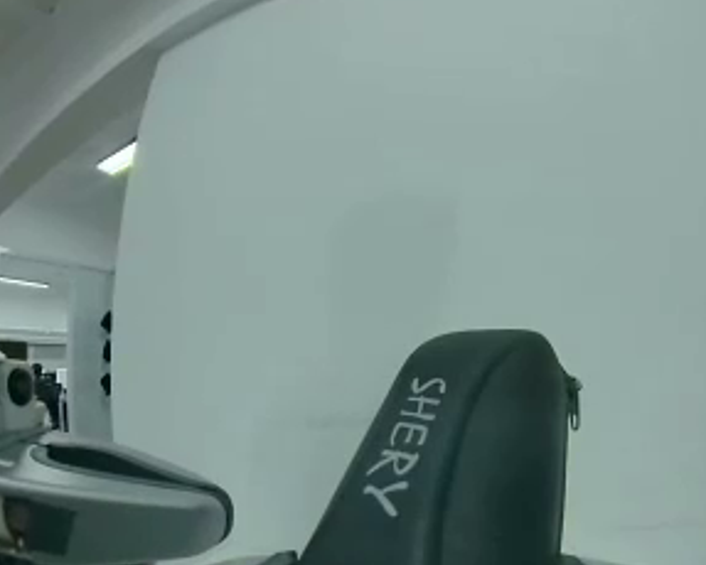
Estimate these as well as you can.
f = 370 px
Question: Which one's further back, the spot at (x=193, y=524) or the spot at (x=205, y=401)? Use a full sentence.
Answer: Of the spot at (x=193, y=524) and the spot at (x=205, y=401), the more remote from the camera is the spot at (x=205, y=401).

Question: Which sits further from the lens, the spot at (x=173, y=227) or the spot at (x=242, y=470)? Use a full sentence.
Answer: Of the two, the spot at (x=242, y=470) and the spot at (x=173, y=227), the farther is the spot at (x=173, y=227).

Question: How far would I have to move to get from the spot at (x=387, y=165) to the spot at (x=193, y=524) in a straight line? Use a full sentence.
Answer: The spot at (x=387, y=165) and the spot at (x=193, y=524) are 59.4 cm apart.

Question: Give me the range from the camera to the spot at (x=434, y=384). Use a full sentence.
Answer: In camera coordinates, the spot at (x=434, y=384) has a depth of 9.7 cm.

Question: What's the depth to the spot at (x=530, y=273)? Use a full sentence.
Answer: The camera is separated from the spot at (x=530, y=273) by 49.3 cm.

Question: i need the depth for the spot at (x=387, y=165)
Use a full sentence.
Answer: The z-distance from the camera to the spot at (x=387, y=165) is 63.1 cm.

